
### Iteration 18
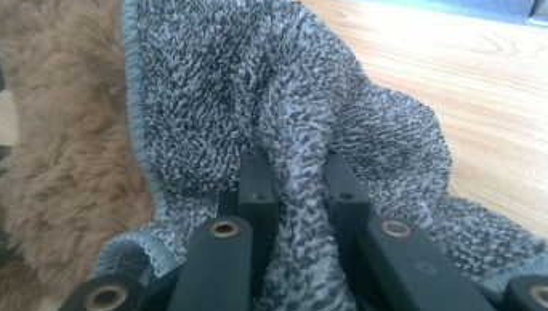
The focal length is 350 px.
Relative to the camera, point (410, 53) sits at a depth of 33 cm.
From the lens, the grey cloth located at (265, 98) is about 10 cm away.
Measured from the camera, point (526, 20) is 137 cm away.
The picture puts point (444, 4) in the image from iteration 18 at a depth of 152 cm.
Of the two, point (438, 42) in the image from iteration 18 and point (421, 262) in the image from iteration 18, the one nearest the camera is point (421, 262) in the image from iteration 18.

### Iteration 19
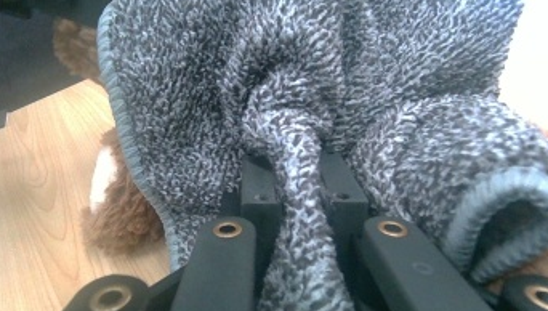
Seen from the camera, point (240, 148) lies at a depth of 10 cm.
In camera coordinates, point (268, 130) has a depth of 9 cm.
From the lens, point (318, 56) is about 9 cm away.

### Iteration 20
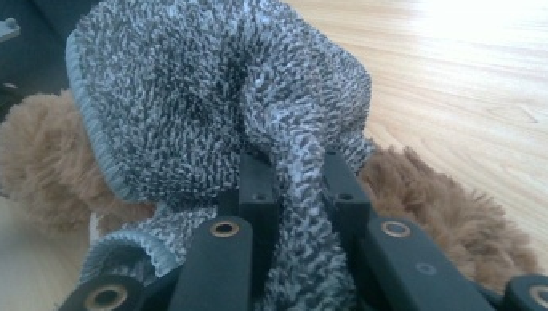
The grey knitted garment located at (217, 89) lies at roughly 10 cm from the camera.
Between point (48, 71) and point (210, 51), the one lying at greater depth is point (48, 71).
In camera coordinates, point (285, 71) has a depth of 9 cm.

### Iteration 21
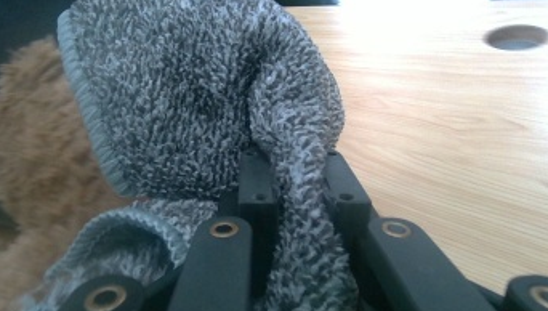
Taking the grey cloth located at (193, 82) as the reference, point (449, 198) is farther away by 12 cm.
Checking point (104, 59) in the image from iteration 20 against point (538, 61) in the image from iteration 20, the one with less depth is point (104, 59) in the image from iteration 20.

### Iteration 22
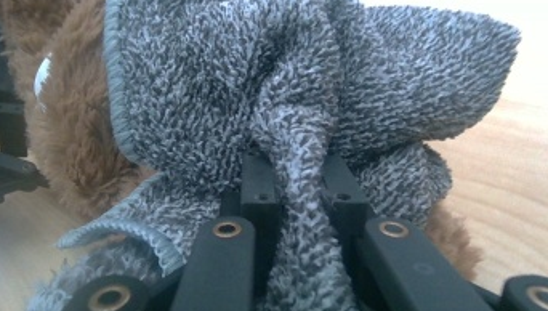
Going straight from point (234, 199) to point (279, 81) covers 3 cm.
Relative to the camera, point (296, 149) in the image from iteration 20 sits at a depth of 9 cm.
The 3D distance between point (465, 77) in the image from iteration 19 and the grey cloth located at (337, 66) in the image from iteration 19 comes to 4 cm.
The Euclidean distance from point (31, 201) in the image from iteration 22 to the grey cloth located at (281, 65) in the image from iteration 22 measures 31 cm.
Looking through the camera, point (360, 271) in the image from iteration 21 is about 7 cm away.
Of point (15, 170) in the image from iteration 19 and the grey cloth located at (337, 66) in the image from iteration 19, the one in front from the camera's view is the grey cloth located at (337, 66) in the image from iteration 19.
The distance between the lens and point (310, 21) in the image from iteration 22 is 9 cm.
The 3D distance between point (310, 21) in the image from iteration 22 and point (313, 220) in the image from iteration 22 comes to 5 cm.
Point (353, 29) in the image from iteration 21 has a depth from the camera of 44 cm.
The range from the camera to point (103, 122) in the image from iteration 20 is 10 cm.
